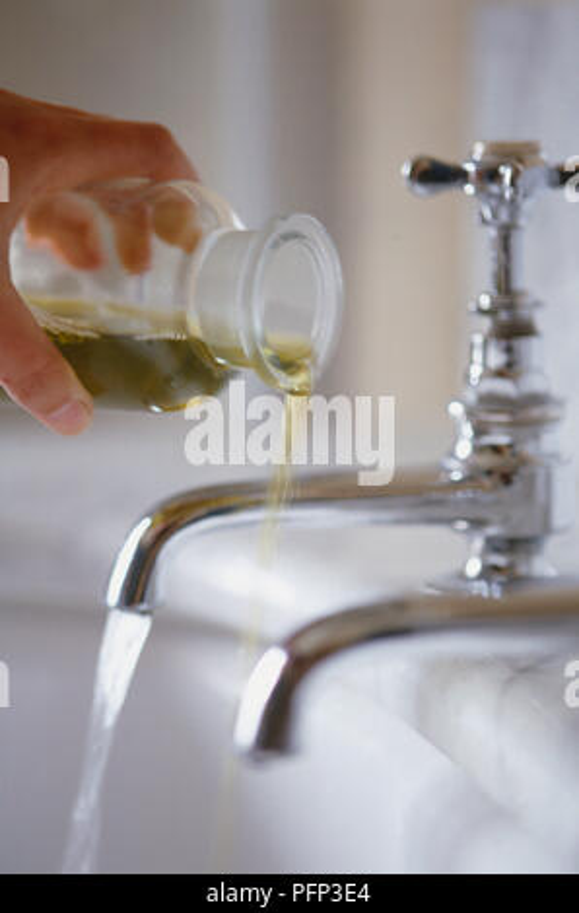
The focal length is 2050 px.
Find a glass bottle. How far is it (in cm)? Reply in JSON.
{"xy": [177, 292], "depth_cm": 63.1}
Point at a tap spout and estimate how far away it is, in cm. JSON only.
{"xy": [302, 511], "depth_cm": 61.8}
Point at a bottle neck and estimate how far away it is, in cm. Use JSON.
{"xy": [269, 300], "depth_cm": 61.1}
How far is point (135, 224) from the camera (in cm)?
64.6
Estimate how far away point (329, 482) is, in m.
0.627
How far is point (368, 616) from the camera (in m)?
0.493
